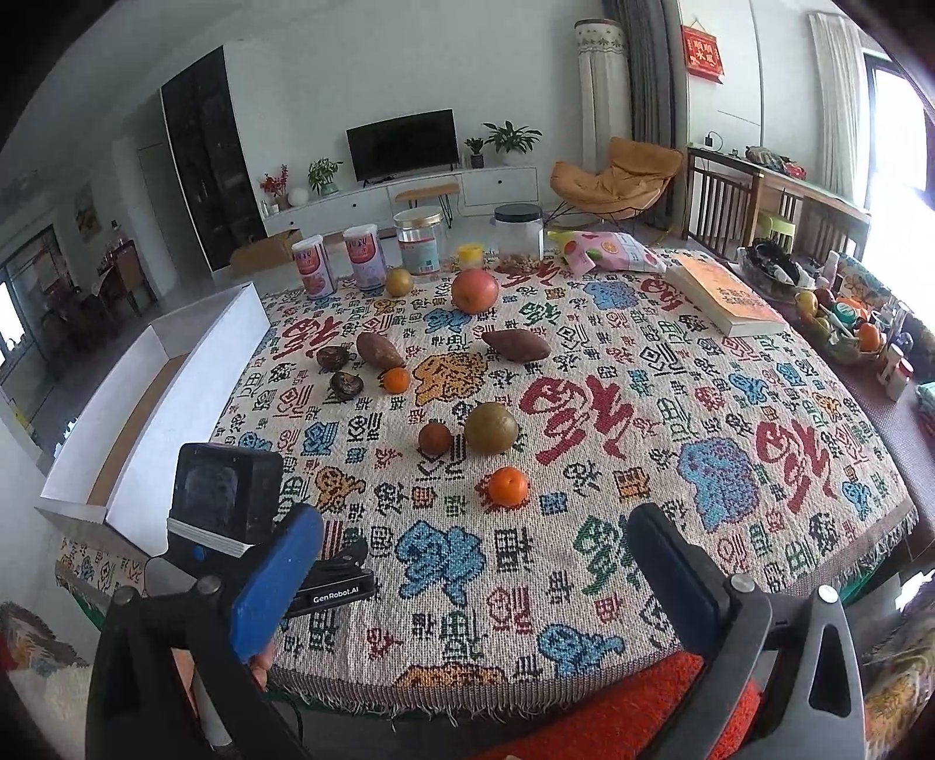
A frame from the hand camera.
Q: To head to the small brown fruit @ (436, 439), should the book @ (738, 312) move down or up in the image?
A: down
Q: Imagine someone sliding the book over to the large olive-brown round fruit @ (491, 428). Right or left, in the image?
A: left
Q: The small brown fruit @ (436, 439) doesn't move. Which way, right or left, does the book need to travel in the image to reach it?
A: left
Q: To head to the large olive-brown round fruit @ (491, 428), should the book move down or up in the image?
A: down
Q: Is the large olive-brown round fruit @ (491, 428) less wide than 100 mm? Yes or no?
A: yes
